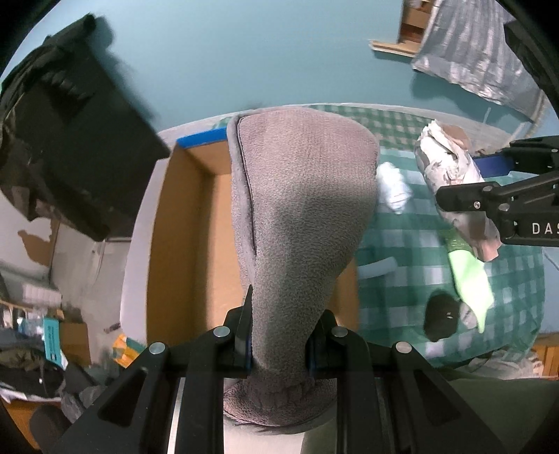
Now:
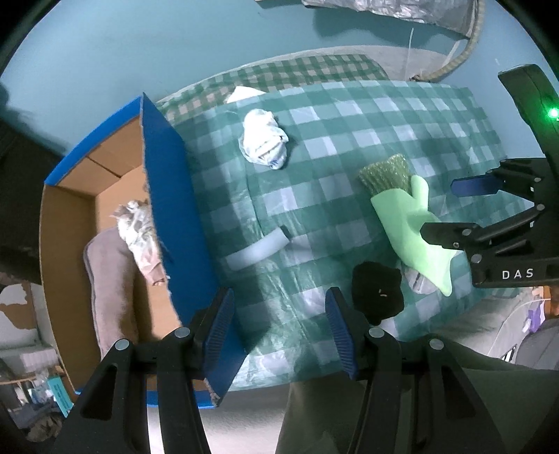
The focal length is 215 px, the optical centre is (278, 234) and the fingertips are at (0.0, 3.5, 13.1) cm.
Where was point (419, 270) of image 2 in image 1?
[470, 306]
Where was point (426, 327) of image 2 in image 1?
[461, 356]
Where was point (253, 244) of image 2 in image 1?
[373, 263]
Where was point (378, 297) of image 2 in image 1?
[445, 318]
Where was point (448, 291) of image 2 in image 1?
[481, 330]
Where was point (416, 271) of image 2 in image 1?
[468, 307]
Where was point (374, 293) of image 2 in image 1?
[443, 315]
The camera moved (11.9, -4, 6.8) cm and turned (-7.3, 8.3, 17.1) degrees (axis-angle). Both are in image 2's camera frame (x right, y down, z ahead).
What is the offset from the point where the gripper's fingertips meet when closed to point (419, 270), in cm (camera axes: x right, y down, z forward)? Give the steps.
Same point in image 1: (470, 306)
Lens distortion: large, but it has little effect on this depth
Corrected for the turn = (470, 306) rotated by (7.3, -8.3, -17.1) degrees = (425, 224)
Parallax in y = 224 − 270 = -46 px
Pixels from centre = 224 − 234 = -10 px
Depth = (focal length × move down − pixels from centre × move ahead) ÷ parallax = (215 × (-4) − (-10) × 6.8) ÷ (-46) = (-860 − (-68)) ÷ (-46) = -792 ÷ (-46) = 17.2 cm
Right of the camera ≈ 13.7 cm
Down from the camera ≈ 3.4 cm
Offset = (right, down, depth) − fingertips = (13.7, 3.4, 17.2) − (0.0, 3.5, 13.1) = (13.7, -0.1, 4.1) cm
Would the fingertips close on that exact spot? no
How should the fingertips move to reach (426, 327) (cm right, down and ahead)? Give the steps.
Same point in image 1: (461, 356)
Lens distortion: too large to triangulate
Estimated depth ≈ 20.3 cm
Right of the camera ≈ 18.6 cm
Down from the camera ≈ 11.7 cm
Offset = (right, down, depth) − fingertips = (18.6, 11.7, 20.3) − (0.0, 3.5, 13.1) = (18.6, 8.2, 7.2) cm
Would the fingertips close on that exact spot? no
